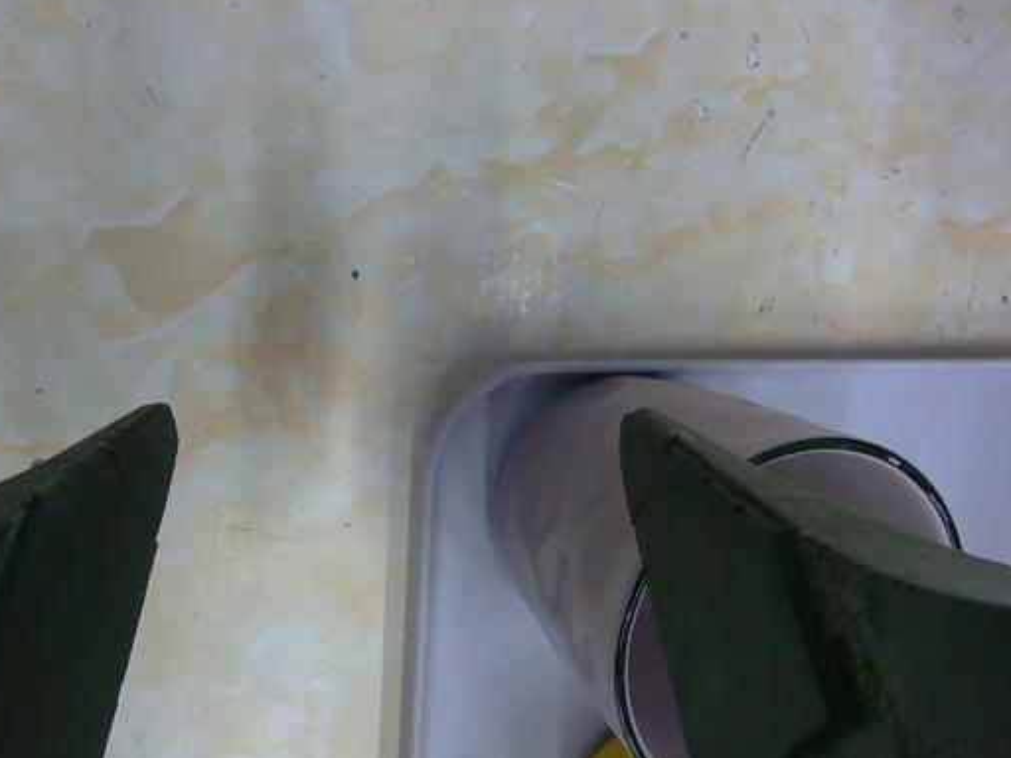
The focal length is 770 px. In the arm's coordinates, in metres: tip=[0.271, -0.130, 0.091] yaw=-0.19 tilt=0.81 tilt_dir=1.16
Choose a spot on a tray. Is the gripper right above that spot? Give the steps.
Tray: at (423, 605)
Going straight down, the gripper lands at: (343, 371)
Error right in the image ≈ 0.025 m
Error up in the image ≈ -0.075 m
Image right, in the arm's axes = (cos(yaw), sin(yaw)) = (cos(-0.19), sin(-0.19)) = (0.982, -0.189)
Image up, in the arm's axes = (-sin(yaw), cos(yaw)) = (0.189, 0.982)
Move = error right × image right + error up × image up = 0.025 × (0.982, -0.189) + (-0.075) × (0.189, 0.982) = (0.010, -0.078) m
Goal = tip + move = (0.271, -0.130) + (0.010, -0.078) = (0.281, -0.208) m
Distance to move = √(0.010² + (-0.078)²) = 0.079 m
Lined up (within 0.02 m)? 0.079 ≥ 0.02, so no
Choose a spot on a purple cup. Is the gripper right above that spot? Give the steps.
Purple cup: at (581, 486)
Going straight down, the gripper lands at: (343, 371)
Error right in the image ≈ 0.051 m
Error up in the image ≈ -0.024 m
Image right, in the arm's axes = (cos(yaw), sin(yaw)) = (cos(-0.19), sin(-0.19)) = (0.982, -0.189)
Image up, in the arm's axes = (-sin(yaw), cos(yaw)) = (0.189, 0.982)
Move = error right × image right + error up × image up = 0.051 × (0.982, -0.189) + (-0.024) × (0.189, 0.982) = (0.046, -0.033) m
Goal = tip + move = (0.271, -0.130) + (0.046, -0.033) = (0.317, -0.163) m
Distance to move = √(0.046² + (-0.033)²) = 0.057 m
Lined up (within 0.02 m)? 0.057 ≥ 0.02, so no
